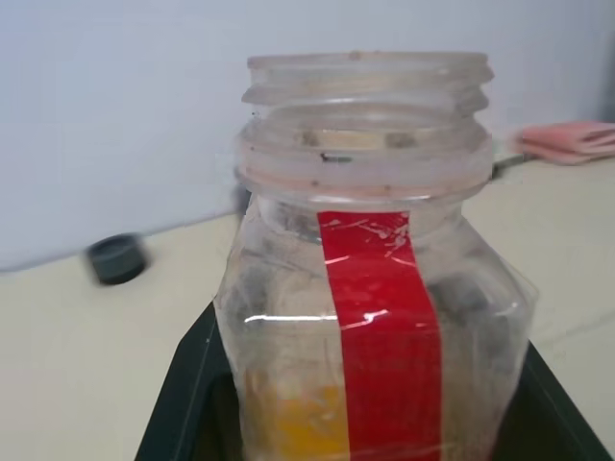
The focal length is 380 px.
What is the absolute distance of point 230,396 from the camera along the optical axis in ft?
0.21

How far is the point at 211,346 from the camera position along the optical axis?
0.07 meters

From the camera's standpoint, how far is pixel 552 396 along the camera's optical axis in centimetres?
6.3

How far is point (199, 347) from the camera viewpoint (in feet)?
0.23

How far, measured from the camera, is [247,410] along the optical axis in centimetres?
6.3

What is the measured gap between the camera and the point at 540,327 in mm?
273

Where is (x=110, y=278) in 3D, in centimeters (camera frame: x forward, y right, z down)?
(42.8, -22.4, 5.3)

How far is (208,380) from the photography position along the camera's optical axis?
6.2 cm

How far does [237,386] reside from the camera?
2.47 inches

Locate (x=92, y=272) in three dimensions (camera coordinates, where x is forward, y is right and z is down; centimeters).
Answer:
(44.5, -25.6, 4.8)

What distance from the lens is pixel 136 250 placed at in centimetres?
43.1
